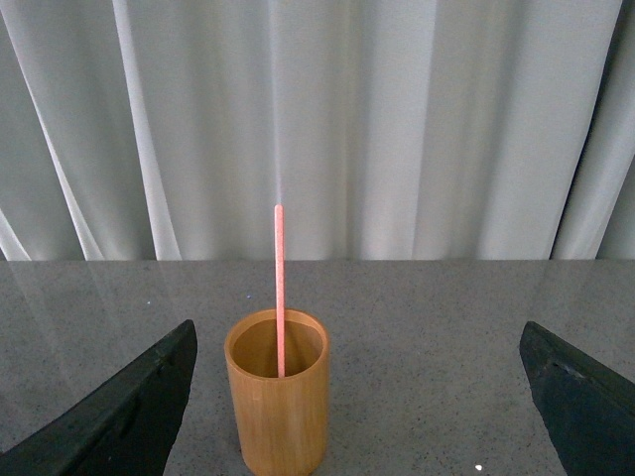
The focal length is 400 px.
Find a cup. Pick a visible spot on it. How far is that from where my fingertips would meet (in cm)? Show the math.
Where the fingertips would meet: pixel (348, 331), depth ≈ 10.0 cm
Cup: pixel (281, 414), depth ≈ 29.4 cm
Forward = object depth - fingertip depth = 29.4 - 10.0 = 19.4 cm
Right of the fingertips ≈ -3.5 cm
Down from the fingertips ≈ 10.5 cm
Distance = √(forward² + right² + down²) = √(19.4² + (-3.5)² + 10.5²) = 22.3 cm
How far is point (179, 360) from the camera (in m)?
0.088
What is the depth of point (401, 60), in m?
0.500
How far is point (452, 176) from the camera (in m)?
0.590
